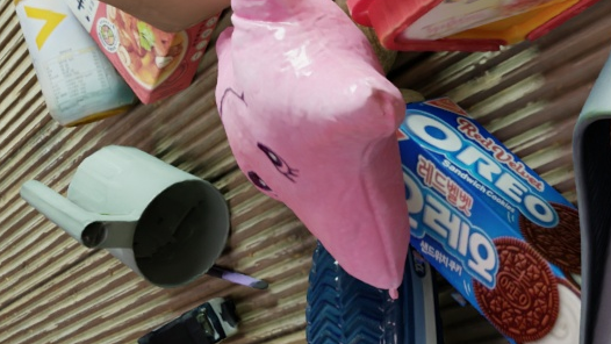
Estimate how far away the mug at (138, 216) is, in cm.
78.6
